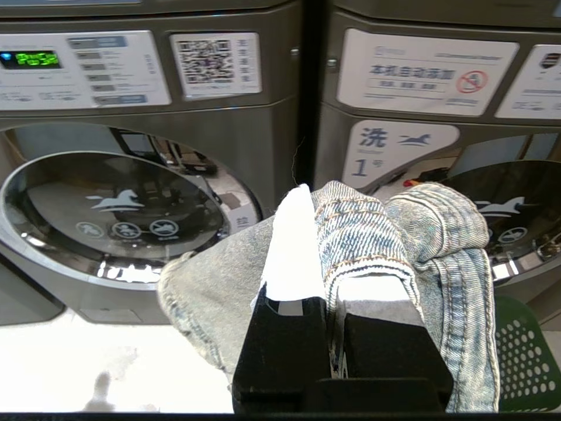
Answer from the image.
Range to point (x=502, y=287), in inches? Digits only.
35.5
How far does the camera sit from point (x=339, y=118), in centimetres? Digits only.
53.1
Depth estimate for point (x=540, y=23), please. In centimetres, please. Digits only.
39.0
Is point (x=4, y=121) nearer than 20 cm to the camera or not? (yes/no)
no
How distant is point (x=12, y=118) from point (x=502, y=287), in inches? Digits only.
40.3
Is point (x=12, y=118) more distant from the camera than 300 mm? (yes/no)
yes
